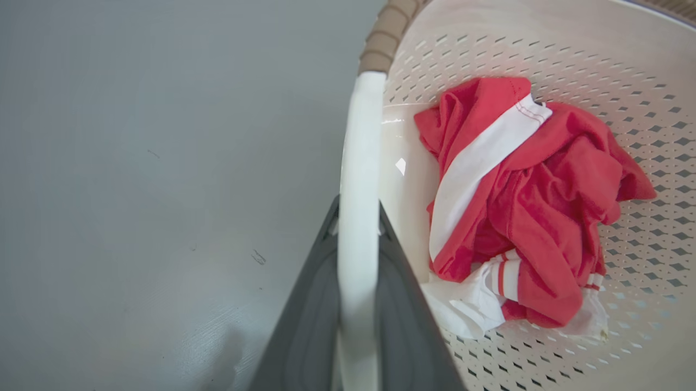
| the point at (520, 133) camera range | 17.2 cm |
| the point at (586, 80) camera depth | 17.4 cm |
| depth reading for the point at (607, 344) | 17.5 cm |
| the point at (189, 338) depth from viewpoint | 21.5 cm |
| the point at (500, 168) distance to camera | 17.0 cm |
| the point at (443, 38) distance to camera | 14.9 cm |
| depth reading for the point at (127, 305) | 21.0 cm |
